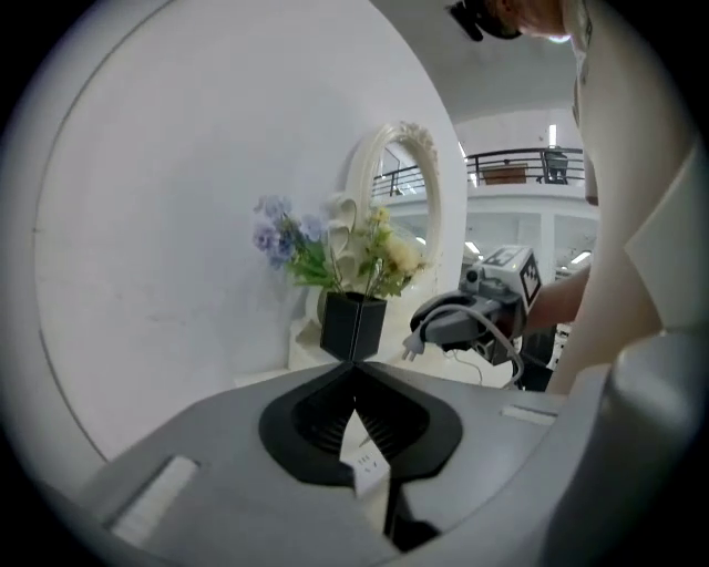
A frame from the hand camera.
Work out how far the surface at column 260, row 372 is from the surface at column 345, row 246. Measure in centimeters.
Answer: 35.3
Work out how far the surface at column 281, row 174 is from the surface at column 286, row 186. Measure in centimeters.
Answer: 3.1
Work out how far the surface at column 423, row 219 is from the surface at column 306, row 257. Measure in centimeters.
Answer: 68.5
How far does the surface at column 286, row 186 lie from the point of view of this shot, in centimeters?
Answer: 33.4
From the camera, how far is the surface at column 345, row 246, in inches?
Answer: 14.6
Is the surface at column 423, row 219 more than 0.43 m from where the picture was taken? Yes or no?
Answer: yes
